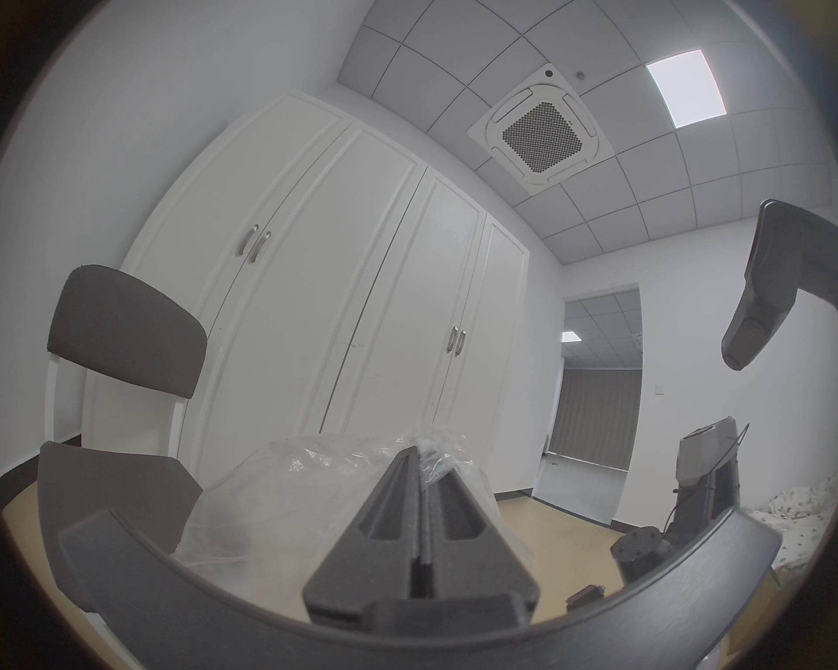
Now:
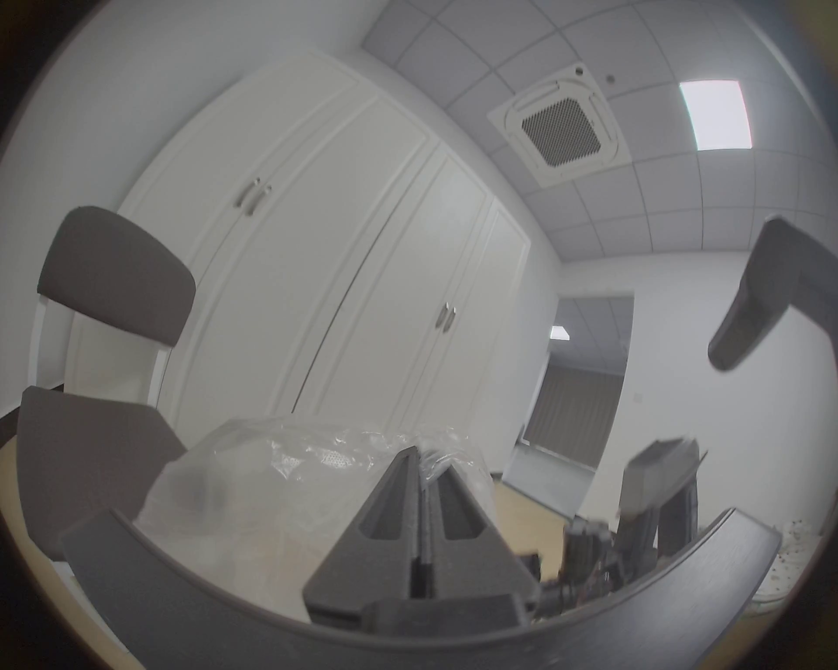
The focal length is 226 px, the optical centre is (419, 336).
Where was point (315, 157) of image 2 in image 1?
[310, 198]
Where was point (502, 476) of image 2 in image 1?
[532, 492]
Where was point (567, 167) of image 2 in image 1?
[553, 171]
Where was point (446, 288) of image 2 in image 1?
[453, 311]
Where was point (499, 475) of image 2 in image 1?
[529, 491]
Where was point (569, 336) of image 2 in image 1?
[581, 339]
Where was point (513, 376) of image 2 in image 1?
[530, 388]
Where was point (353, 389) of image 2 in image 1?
[372, 422]
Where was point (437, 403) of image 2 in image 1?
[457, 427]
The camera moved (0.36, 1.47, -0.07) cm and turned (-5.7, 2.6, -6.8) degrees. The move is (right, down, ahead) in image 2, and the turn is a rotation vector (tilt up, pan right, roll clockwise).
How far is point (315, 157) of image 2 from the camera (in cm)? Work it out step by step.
In image 1: (310, 198)
Lens distortion: too large to triangulate
Depth ≈ 57.5 cm
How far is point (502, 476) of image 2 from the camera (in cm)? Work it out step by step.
In image 1: (532, 492)
Lens distortion: too large to triangulate
Depth ≈ 238.9 cm
